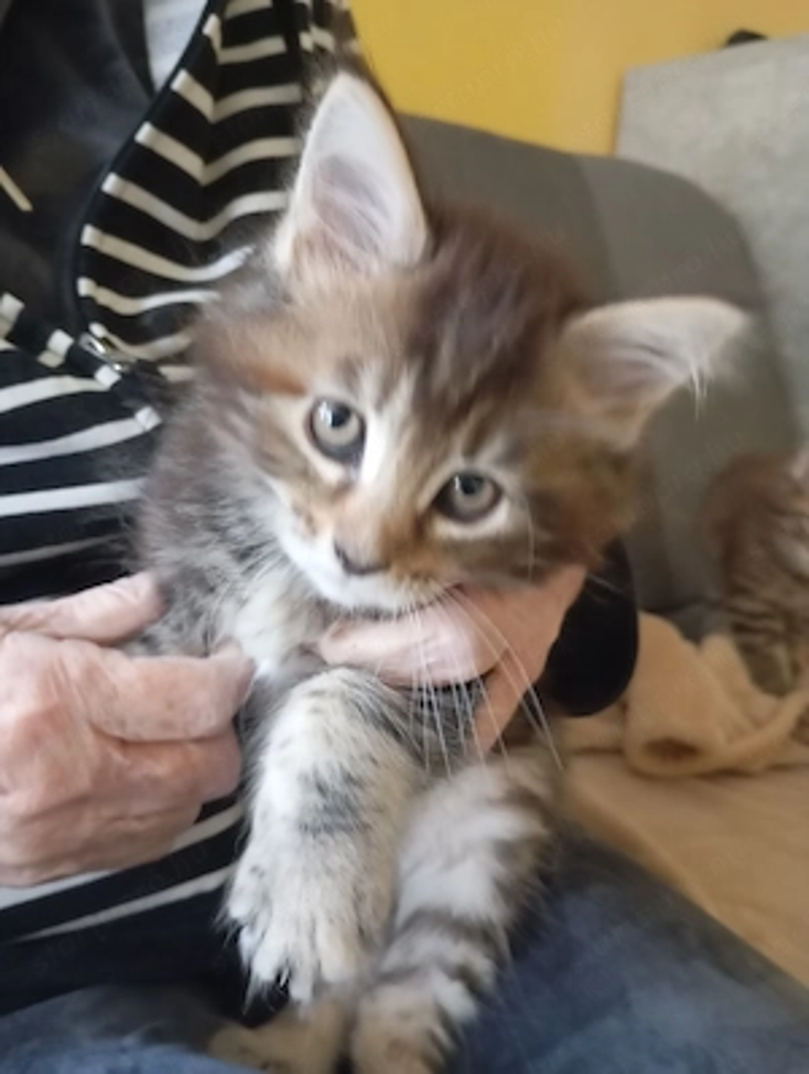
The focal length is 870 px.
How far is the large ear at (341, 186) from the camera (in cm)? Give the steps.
Edges: (352, 73), (352, 263)
Actual size ~ 6.2 cm
Size in pixels = 263 - 73 = 190 px
Distance = focal length * actual size / size in pixels = 870 * 6.2 / 190 = 28.4 cm
